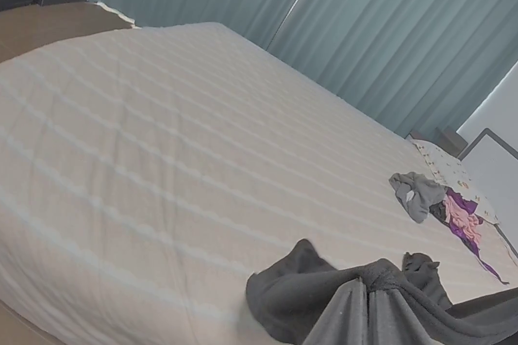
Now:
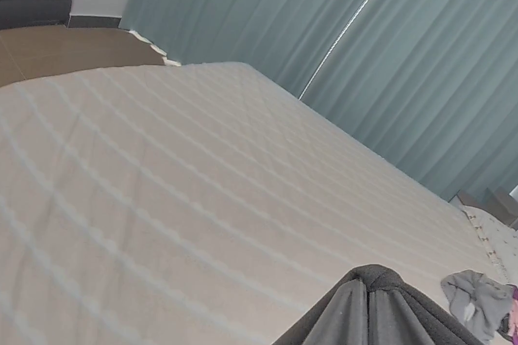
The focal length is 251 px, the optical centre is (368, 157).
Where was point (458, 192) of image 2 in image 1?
[411, 131]
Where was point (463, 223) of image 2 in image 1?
[413, 151]
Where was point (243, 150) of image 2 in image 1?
[238, 83]
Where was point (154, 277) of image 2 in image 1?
[203, 146]
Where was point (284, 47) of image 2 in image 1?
[251, 4]
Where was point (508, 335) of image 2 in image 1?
[445, 221]
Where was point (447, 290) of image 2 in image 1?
[394, 184]
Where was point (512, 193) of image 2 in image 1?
[458, 131]
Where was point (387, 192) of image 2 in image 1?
[347, 120]
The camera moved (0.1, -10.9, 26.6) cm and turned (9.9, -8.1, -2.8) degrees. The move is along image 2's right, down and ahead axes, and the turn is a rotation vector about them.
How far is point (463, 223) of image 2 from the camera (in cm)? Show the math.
Same point in image 1: (413, 151)
Lens distortion: too large to triangulate
Depth ~ 131.0 cm
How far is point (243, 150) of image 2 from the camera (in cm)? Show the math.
Same point in image 1: (238, 83)
Lens distortion: too large to triangulate
Depth ~ 60.4 cm
